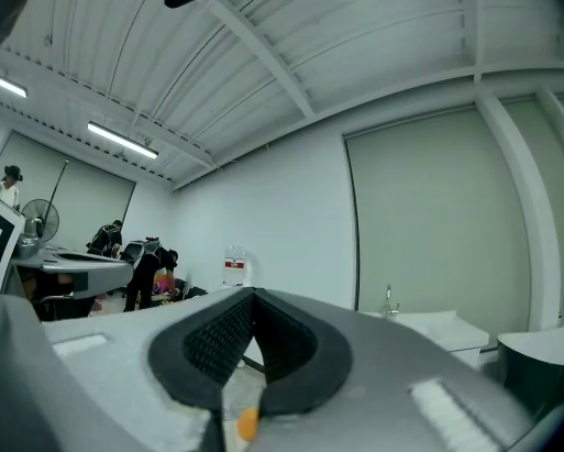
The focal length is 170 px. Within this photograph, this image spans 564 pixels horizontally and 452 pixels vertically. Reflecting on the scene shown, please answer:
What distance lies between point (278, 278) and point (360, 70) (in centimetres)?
212.1

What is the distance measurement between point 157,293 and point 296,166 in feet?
9.12

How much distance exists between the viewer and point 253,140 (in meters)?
2.05

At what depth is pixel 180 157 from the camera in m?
2.57

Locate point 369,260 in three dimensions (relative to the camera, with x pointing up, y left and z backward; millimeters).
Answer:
(-278, -709, -1296)

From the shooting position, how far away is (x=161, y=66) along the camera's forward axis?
96.4cm

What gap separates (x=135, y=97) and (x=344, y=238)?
2.87 meters

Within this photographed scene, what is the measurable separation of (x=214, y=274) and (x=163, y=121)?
7.573ft

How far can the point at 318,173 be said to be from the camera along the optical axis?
160.6 centimetres

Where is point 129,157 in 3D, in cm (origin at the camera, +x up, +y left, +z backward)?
(140.8, 319.7, -243.5)

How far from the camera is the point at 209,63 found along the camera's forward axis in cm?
105.2

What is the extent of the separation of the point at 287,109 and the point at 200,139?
1.40 metres

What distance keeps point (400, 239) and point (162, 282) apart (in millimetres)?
3287

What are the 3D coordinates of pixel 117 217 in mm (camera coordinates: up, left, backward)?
(109, 3520, -2540)

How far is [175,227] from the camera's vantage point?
3161 millimetres

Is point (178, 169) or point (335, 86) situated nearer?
point (335, 86)

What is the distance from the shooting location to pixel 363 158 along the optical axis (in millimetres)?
1493

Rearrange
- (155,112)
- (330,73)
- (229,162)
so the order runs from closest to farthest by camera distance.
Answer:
(330,73), (155,112), (229,162)

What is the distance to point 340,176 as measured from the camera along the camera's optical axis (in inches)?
58.05

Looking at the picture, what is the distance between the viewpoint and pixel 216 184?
8.536 feet

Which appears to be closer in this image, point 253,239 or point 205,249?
point 253,239

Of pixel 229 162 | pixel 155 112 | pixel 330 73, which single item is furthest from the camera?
pixel 229 162
